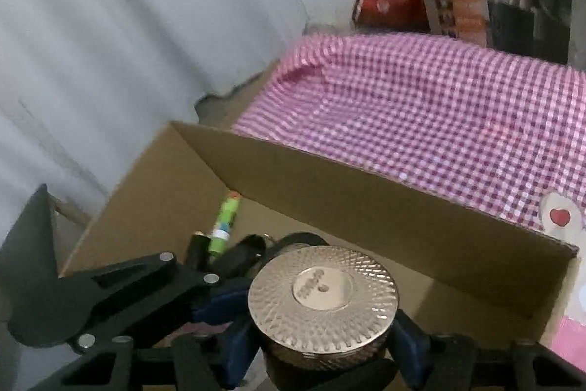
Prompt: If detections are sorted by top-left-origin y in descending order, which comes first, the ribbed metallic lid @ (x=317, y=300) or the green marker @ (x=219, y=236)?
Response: the ribbed metallic lid

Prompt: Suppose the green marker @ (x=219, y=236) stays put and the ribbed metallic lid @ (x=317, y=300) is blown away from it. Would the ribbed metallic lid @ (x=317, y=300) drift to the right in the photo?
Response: yes

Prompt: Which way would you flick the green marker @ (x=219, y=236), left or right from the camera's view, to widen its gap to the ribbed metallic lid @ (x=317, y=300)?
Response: left

